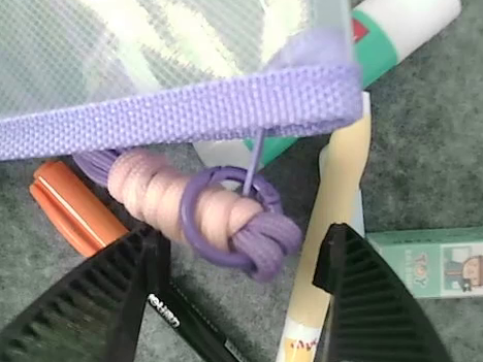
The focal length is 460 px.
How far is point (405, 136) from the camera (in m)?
0.142
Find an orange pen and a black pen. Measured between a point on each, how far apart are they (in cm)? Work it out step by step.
Orange pen: at (75, 204), depth: about 14.2 cm
Black pen: at (203, 344), depth: about 14.7 cm
Gap across the image: about 5.9 cm
Depth gap = 14.7 - 14.2 = 0.5 cm
Distance = sqrt(gap across the image^2 + depth gap^2) = sqrt(5.9^2 + 0.5^2) = 5.9 cm
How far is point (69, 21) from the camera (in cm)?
14.6
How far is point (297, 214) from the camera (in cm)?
14.7
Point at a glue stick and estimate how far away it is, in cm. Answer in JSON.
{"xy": [405, 13], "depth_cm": 12.2}
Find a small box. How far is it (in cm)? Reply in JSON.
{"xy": [446, 262], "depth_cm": 13.1}
